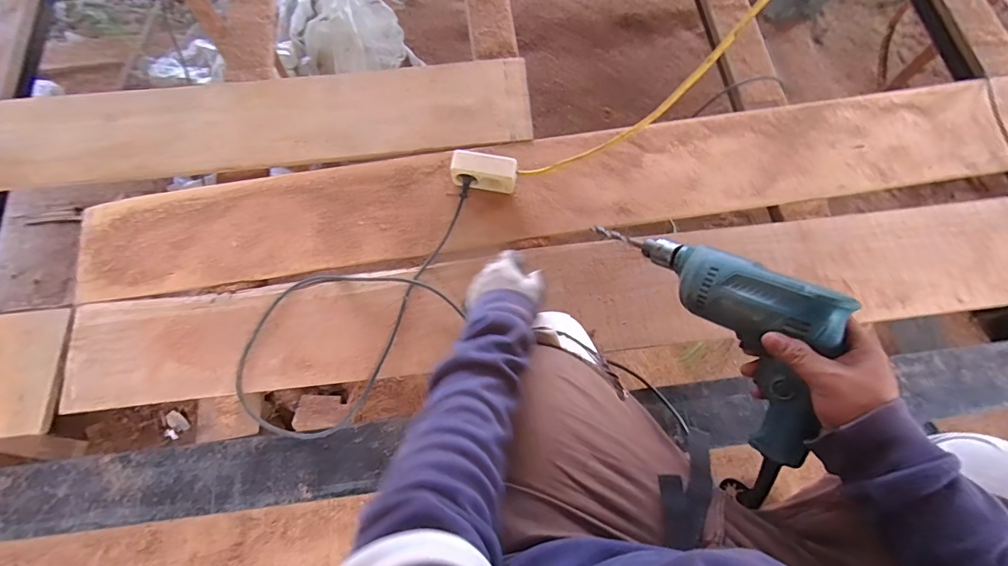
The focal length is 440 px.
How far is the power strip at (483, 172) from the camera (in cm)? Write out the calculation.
Edges: (449, 166), (517, 177)
True span ≈ 11.5 cm
Span in pixels = √((517 − 449)² + (177 − 166)²) = 69 px
Depth = focal length × true span ÷ span in pixels = 440 × 11.5 ÷ 69 = 73.3 cm
